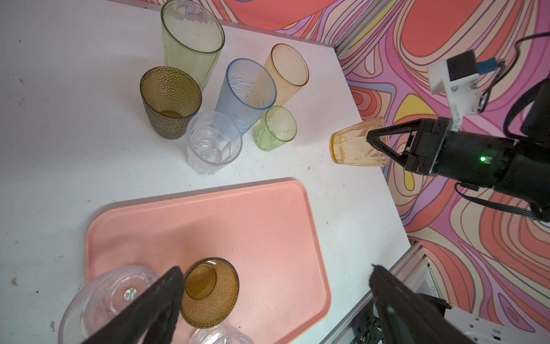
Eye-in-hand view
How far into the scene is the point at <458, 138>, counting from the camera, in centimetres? 23.1
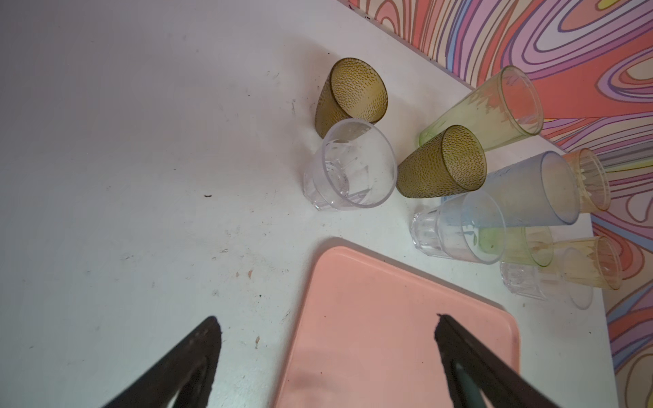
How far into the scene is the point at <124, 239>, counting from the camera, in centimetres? 20.6
